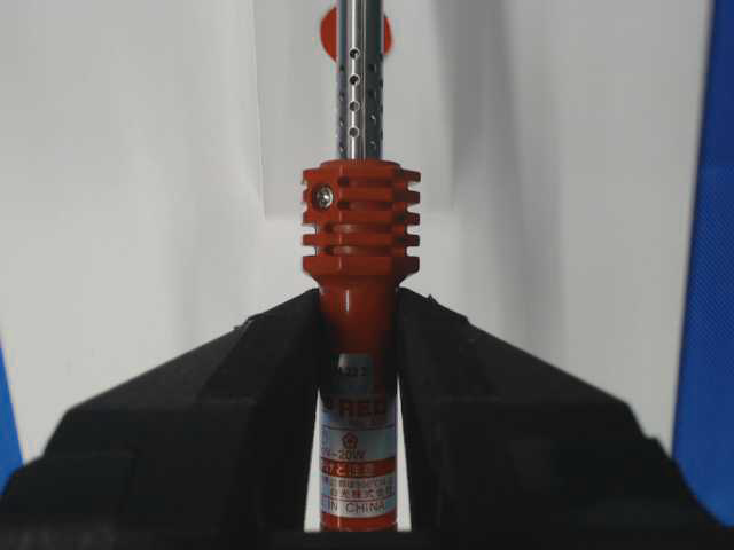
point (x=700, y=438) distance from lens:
10.5 in.
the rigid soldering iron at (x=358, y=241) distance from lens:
5.7 in.
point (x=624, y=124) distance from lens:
9.3 in.
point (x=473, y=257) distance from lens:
9.5 in.
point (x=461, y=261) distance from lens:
9.5 in.
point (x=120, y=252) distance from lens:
9.0 in.
